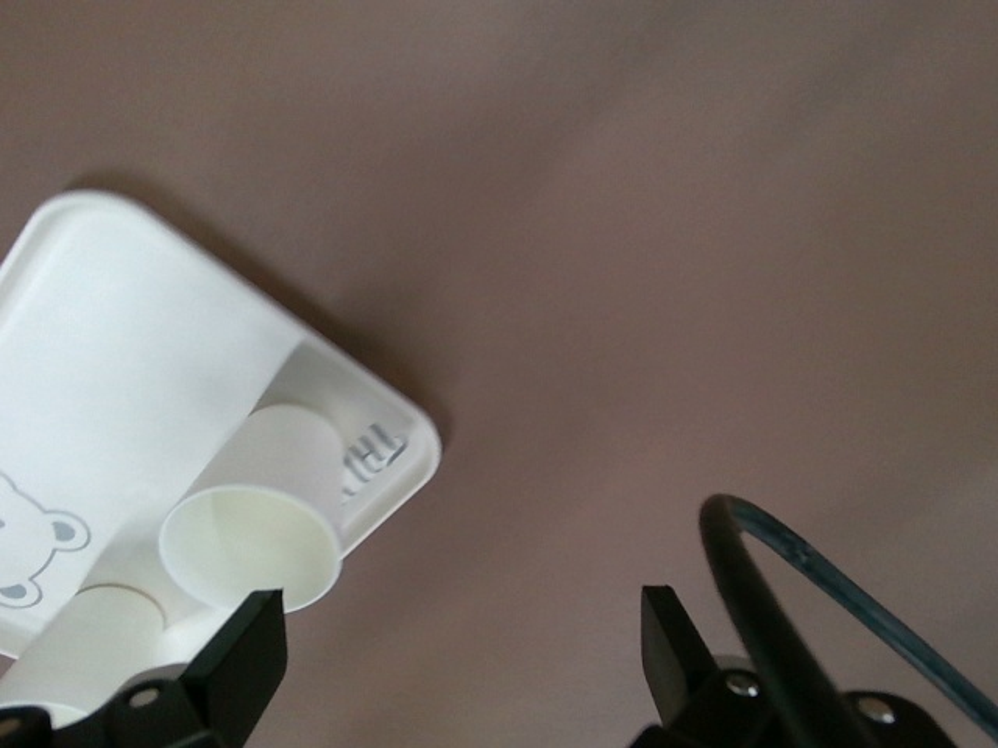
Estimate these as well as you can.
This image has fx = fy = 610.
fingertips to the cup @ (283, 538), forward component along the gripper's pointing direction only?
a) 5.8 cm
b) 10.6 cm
b
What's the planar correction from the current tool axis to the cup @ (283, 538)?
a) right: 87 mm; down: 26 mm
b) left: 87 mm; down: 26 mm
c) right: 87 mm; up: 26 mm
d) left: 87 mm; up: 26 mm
b
